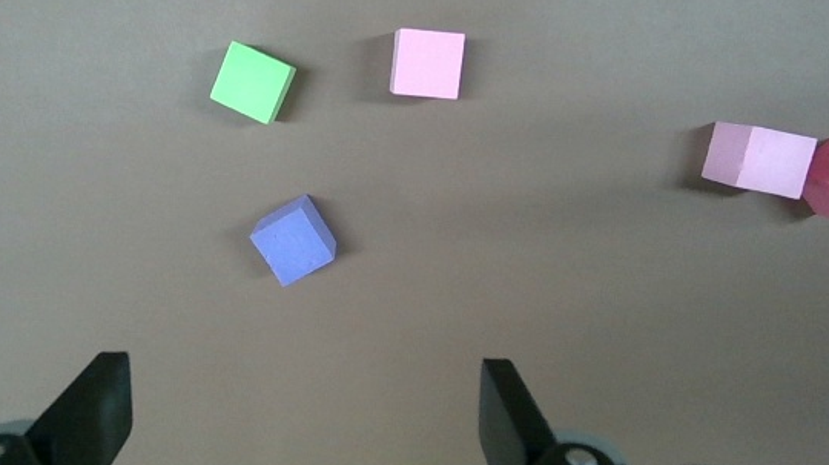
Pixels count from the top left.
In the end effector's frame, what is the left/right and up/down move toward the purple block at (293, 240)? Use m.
Shift 0.039 meters left and 0.049 meters down.
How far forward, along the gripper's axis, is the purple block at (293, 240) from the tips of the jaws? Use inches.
The purple block at (293, 240): 16.2 inches.
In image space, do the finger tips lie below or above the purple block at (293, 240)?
In the image, the finger tips are below the purple block at (293, 240).
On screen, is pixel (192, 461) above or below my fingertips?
In the photo, pixel (192, 461) is below the fingertips.
